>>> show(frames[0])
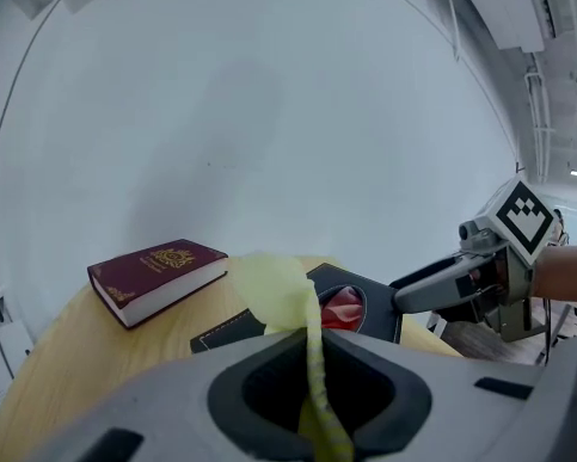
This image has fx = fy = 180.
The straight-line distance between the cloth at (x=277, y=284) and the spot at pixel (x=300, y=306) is 2.0 cm.
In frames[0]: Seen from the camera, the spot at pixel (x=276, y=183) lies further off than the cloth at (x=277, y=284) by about 36.9 cm.
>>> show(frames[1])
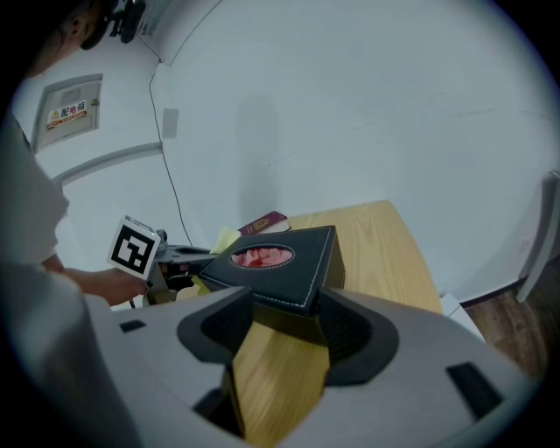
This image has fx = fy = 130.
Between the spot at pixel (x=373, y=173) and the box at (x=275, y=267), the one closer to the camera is the box at (x=275, y=267).
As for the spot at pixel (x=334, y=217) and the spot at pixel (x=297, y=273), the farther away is the spot at pixel (x=334, y=217).
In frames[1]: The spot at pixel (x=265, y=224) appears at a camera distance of 45.3 cm.
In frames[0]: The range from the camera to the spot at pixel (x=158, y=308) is 23.5 cm.
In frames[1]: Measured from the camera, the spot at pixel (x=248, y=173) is 54.3 cm away.
